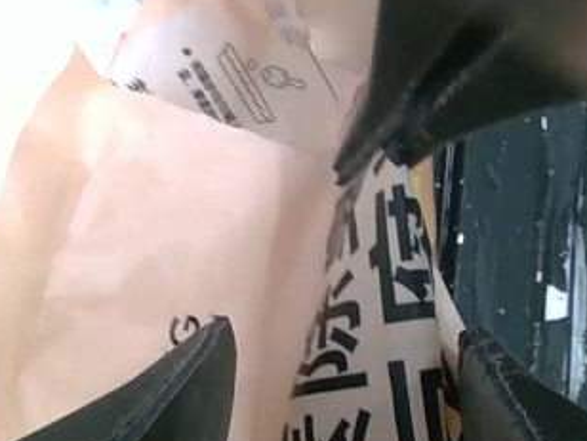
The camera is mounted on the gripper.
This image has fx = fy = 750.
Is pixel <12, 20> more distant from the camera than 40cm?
No
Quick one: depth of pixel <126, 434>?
~9cm
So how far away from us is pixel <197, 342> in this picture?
~13cm
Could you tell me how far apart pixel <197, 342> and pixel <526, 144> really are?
~25cm
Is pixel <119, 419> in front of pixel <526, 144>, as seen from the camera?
Yes
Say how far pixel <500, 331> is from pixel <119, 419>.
~26cm
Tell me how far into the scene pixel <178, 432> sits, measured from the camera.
~10cm
